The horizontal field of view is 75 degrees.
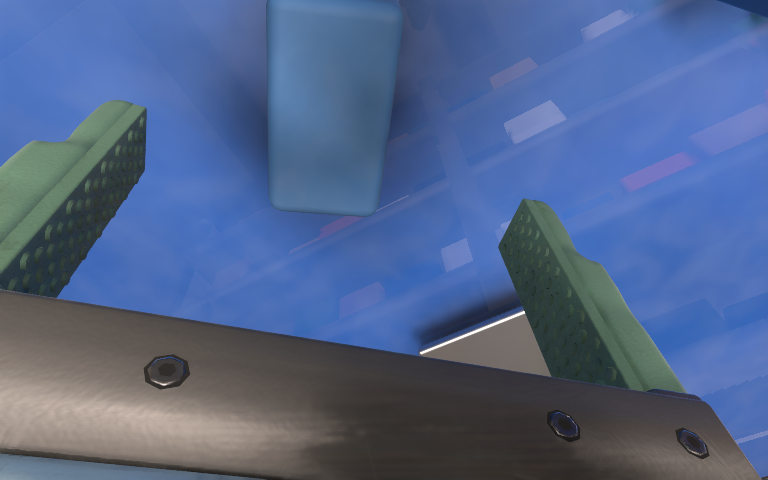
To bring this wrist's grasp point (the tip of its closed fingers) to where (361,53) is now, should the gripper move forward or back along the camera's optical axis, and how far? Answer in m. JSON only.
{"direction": "forward", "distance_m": 0.090}

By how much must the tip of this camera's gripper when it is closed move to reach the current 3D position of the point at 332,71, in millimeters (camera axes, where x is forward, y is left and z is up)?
(95, 13, 65)

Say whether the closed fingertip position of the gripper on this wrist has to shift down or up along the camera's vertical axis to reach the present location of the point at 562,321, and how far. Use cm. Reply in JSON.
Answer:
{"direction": "down", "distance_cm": 3.7}

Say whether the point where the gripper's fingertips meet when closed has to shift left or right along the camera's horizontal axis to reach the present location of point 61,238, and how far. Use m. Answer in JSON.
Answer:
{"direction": "left", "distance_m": 0.049}

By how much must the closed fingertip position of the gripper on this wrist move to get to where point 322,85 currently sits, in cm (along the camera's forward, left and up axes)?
(9.8, 1.8, 6.0)

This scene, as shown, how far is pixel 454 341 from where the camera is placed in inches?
15.57

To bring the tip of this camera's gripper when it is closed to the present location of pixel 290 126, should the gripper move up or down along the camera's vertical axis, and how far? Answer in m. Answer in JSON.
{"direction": "up", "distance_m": 0.042}

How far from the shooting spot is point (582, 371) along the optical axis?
113mm

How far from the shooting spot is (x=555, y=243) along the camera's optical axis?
0.454 feet

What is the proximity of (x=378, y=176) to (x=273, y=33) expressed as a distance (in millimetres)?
92

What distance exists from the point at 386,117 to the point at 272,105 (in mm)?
59

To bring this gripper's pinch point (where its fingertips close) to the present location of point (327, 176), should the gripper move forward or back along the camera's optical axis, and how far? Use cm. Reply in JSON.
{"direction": "forward", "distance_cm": 12.9}

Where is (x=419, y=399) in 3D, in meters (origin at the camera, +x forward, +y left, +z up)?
(0.064, -0.004, -0.020)

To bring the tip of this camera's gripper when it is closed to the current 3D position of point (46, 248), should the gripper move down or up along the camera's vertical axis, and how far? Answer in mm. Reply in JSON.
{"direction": "down", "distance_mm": 18}

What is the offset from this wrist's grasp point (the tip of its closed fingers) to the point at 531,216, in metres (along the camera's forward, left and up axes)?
(-0.001, -0.056, -0.010)

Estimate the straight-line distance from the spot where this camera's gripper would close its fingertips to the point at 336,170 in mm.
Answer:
129

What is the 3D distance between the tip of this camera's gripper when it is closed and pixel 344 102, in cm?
11.7

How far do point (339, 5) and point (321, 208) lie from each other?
0.109 m

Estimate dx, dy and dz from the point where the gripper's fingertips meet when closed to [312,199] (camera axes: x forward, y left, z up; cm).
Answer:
(13.7, 2.8, 0.6)

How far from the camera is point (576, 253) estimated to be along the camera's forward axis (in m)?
0.136
